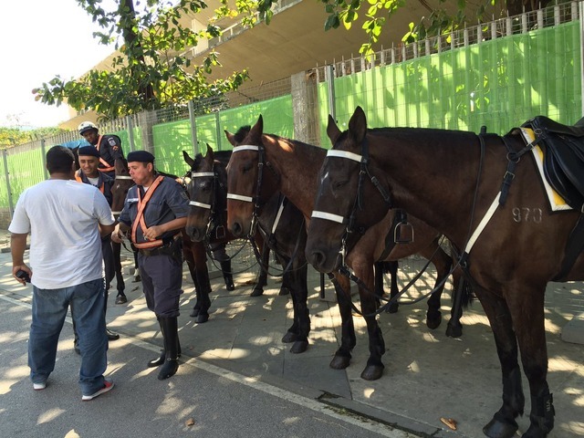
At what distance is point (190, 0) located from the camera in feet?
35.3

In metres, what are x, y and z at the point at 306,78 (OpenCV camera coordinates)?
(0.22, -2.18, 6.96)

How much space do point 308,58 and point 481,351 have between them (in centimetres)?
1741

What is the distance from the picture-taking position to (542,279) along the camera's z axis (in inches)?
104

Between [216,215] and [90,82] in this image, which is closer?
[216,215]

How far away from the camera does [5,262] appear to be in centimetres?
1121

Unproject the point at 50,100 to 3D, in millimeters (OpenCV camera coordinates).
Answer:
(-6064, -2969, 11234)

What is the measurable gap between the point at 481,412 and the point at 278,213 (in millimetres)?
2493

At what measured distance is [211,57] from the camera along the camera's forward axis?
12.6m

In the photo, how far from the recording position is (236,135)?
14.3 ft

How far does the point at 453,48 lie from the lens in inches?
220

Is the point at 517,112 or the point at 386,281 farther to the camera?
the point at 386,281

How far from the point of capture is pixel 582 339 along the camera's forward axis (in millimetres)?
4355

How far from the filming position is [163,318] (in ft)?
14.2

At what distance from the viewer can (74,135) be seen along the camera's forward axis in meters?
12.1

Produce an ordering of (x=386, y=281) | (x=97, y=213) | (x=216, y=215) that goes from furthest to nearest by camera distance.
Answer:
1. (x=386, y=281)
2. (x=216, y=215)
3. (x=97, y=213)

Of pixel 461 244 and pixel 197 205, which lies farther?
pixel 197 205

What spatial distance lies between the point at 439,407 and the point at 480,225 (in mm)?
1605

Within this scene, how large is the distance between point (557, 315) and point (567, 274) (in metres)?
2.88

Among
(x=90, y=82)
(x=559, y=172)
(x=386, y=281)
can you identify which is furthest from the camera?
(x=90, y=82)

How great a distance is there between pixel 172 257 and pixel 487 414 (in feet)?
9.78

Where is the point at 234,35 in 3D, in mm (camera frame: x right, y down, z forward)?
(-2575, -8302, 20188)

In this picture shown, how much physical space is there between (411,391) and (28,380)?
12.0 feet
